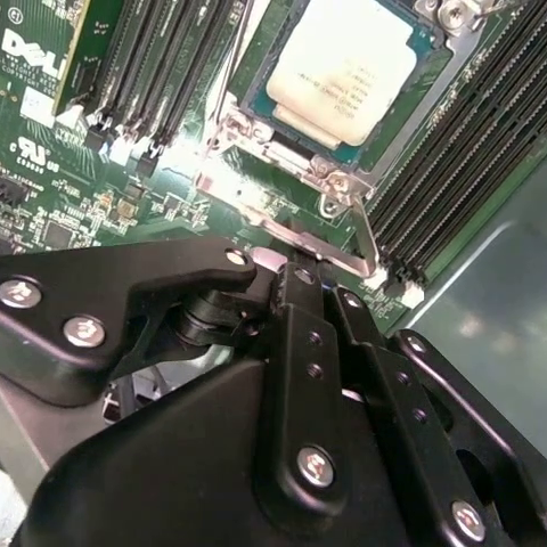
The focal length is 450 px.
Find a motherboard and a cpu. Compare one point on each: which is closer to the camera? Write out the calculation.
Motherboard: at (6, 125), depth ~ 18.1 cm
Cpu: at (344, 68), depth ~ 16.0 cm
Comparison: 16.0 < 18.1
Answer: cpu
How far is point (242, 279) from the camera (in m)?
0.11
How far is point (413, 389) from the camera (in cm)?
9.5
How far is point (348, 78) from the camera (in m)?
0.16
